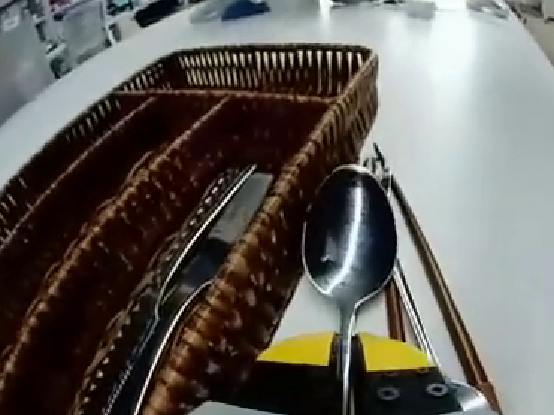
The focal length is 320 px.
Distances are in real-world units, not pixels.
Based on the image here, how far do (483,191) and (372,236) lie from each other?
0.332 ft

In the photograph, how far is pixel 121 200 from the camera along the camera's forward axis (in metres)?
0.152

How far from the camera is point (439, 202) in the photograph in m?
0.172

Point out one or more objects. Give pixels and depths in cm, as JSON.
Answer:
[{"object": "silver spoon", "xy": [350, 230], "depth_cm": 12.9}, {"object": "white table", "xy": [526, 151], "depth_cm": 18.3}, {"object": "brown wicker tray", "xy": [153, 181], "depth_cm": 16.8}]

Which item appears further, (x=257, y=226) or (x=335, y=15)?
(x=335, y=15)

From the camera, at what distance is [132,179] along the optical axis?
0.238 metres

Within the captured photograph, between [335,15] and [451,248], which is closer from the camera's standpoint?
[451,248]

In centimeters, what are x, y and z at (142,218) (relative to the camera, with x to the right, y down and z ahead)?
(-7.7, 0.8, 16.7)

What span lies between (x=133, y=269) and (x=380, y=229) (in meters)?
0.134

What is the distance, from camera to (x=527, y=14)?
1.618 m

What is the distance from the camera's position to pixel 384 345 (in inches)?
3.74

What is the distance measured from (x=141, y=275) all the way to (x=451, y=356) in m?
0.165

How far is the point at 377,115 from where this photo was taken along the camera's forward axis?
249 mm

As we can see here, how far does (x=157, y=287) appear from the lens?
162mm

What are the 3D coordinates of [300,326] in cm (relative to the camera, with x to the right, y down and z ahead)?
(0.9, 5.6, 14.2)

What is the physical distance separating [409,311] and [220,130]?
16.1cm

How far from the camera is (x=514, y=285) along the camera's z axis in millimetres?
123

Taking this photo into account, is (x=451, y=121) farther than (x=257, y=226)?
Yes
